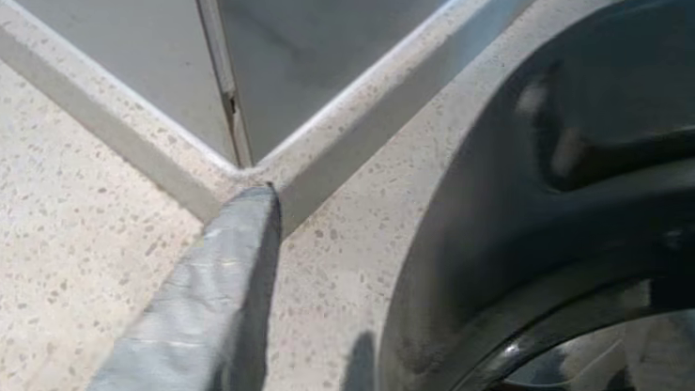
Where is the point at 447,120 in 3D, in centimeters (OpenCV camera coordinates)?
(5.8, -4.2, 34.9)

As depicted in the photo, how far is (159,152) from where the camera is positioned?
28.3 cm

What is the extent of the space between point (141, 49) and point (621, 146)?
218 millimetres

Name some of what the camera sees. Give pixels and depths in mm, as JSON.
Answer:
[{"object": "handle", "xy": [627, 195], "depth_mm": 75}]

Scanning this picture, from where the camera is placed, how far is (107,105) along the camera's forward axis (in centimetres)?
29.5

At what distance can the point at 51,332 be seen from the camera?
272 millimetres

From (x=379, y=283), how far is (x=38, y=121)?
20.5cm

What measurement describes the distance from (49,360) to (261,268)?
0.199 m

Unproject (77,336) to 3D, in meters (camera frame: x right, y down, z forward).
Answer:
(-0.118, 0.063, 0.271)

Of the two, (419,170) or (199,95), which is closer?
(199,95)

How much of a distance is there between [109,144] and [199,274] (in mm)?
246

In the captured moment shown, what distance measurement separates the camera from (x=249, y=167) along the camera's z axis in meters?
0.270

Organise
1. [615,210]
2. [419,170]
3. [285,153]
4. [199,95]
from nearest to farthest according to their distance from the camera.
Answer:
1. [615,210]
2. [199,95]
3. [285,153]
4. [419,170]

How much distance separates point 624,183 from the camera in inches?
2.97

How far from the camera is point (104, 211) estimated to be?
1.012 ft

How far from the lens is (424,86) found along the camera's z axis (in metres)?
0.339

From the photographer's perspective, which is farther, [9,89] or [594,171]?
[9,89]

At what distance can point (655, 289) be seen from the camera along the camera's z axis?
75 millimetres
